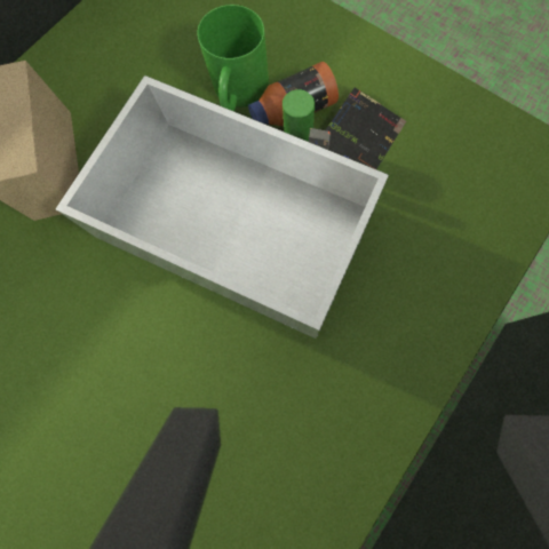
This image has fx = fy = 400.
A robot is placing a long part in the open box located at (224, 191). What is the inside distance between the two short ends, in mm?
275

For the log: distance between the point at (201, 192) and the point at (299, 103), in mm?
156

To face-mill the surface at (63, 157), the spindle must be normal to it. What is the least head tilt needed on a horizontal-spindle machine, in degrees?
0

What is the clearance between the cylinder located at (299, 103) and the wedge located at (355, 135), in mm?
5

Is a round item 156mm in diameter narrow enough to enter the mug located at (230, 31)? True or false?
false

